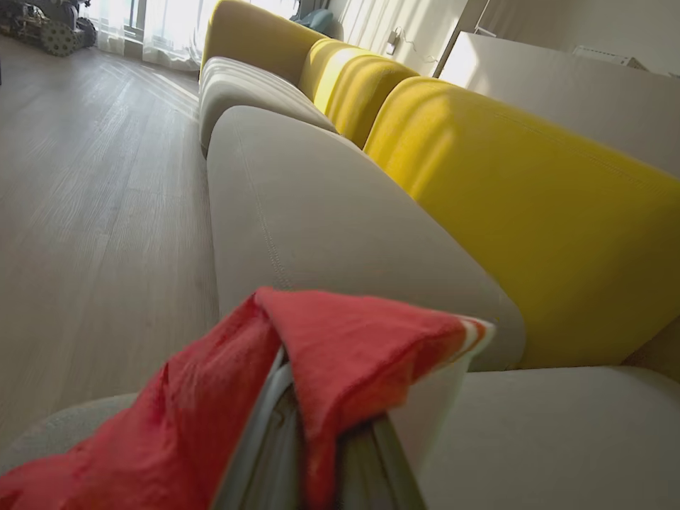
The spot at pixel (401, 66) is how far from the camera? About 61.1 inches
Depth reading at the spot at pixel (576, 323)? About 27.7 inches
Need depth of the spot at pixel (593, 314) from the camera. About 27.2 inches
